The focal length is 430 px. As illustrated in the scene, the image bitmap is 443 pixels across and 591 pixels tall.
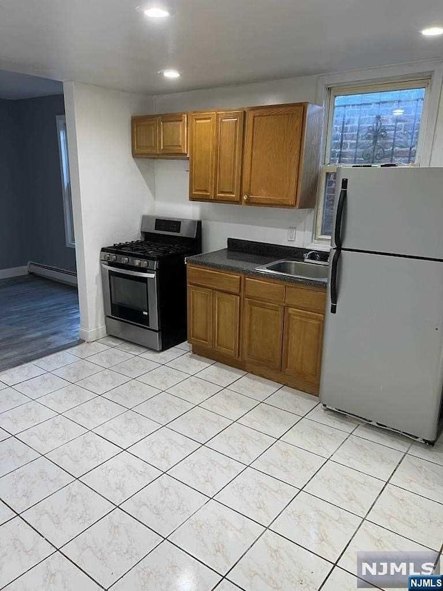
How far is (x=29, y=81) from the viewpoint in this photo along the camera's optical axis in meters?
4.71

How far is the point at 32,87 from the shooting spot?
5.11 meters

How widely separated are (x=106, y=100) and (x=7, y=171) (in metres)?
3.04

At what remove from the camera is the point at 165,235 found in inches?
173

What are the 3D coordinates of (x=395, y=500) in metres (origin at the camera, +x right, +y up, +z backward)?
(0.89, -1.05, -2.21)

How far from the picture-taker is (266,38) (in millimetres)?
2480

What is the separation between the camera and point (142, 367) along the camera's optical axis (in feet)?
12.0

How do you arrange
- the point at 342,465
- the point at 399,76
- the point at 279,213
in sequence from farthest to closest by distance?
1. the point at 279,213
2. the point at 399,76
3. the point at 342,465

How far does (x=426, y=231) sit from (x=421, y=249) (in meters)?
0.11

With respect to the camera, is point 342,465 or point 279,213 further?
point 279,213

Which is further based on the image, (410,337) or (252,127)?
(252,127)

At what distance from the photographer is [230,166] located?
11.9 feet

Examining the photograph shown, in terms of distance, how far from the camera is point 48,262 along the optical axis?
6473 millimetres

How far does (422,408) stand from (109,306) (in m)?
2.87

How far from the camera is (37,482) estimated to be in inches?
90.0

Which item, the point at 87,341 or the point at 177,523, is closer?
the point at 177,523

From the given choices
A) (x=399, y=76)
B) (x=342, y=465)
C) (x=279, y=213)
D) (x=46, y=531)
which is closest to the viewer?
(x=46, y=531)

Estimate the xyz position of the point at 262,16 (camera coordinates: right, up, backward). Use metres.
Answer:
(0.21, 1.39, -2.14)

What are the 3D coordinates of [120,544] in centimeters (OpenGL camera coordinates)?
(-45, -110, -191)

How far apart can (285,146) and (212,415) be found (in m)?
2.07

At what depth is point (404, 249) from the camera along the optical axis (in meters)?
2.51

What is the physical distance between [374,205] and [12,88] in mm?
4703

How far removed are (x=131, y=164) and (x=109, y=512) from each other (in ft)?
10.7
